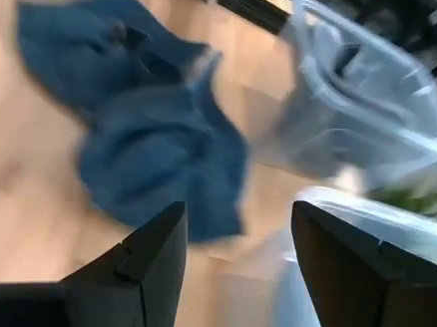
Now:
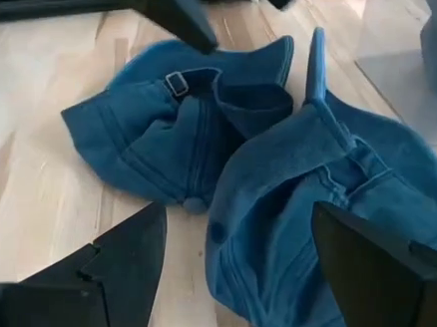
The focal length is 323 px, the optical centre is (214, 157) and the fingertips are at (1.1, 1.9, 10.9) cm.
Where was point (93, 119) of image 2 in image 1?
[41, 17]
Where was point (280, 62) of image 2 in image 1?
[192, 55]
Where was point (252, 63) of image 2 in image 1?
[177, 48]
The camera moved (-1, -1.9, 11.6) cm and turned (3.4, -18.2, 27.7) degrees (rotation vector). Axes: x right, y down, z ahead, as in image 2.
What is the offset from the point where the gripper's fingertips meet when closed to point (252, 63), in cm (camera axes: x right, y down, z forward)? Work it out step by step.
Same point in image 1: (177, 48)
Lens distortion: small
With the camera's turn undone = (177, 48) rotated by (-3.4, 18.2, -27.7) degrees = (235, 74)
Shift in x = 235 - 252 = -17 px
Pixels from centre = 235 - 214 = 21 px
Depth = (focal length * move right - pixels from centre * move ahead) / shift = (323 * (-1) - 21 * 11.6) / (-17) = (-323 - 243.6) / (-17) = -566.6 / (-17) = 33.3 cm
Right of the camera = (x - centre x) * depth / focal length = (252 - 214) * 33.3 / 323 = 3.9 cm
Down from the camera = (y - centre y) * depth / focal length = (63 - 157) * 33.3 / 323 = -9.7 cm
Offset = (right, down, depth) - fingertips = (3.9, -9.7, 33.3) - (1.1, 1.9, 10.9) = (2.8, -11.6, 22.4) cm
Would closing now pinch that exact spot? no
